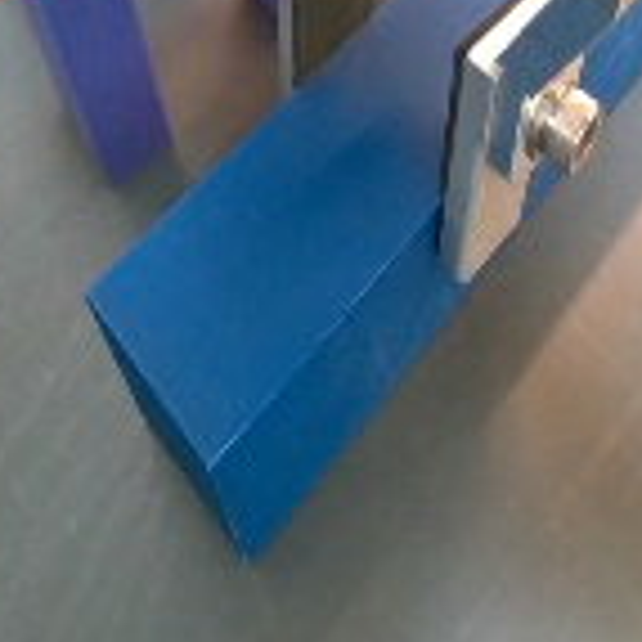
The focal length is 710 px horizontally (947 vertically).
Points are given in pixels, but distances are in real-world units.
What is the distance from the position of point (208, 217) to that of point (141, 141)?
48 mm

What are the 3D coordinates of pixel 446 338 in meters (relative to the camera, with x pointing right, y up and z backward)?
(0.029, -0.003, -0.161)

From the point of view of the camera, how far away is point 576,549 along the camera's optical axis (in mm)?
139

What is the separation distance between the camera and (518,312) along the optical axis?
163mm

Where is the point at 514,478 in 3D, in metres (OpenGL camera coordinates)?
(0.040, -0.025, -0.146)

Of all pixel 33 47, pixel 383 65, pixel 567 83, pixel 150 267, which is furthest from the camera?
pixel 33 47

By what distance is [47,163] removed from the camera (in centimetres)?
19.5

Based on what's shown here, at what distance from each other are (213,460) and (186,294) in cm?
2.8

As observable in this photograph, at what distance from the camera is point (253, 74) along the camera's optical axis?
20.3cm

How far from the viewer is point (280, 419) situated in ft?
0.46

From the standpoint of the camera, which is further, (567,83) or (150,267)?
(150,267)

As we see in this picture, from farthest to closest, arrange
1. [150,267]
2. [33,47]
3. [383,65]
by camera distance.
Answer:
[33,47]
[383,65]
[150,267]

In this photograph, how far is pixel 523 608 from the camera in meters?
0.14

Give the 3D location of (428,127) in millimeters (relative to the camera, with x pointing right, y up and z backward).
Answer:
(25, 33, -160)

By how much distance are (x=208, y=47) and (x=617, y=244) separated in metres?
0.12

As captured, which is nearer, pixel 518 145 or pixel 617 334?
pixel 518 145

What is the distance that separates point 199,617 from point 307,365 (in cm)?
4.3

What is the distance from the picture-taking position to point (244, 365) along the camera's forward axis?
0.14 m

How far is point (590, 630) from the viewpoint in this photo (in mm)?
132

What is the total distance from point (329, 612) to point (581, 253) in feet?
0.29

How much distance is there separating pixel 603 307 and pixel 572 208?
0.02m

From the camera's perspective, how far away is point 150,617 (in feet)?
0.46

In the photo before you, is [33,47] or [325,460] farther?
[33,47]
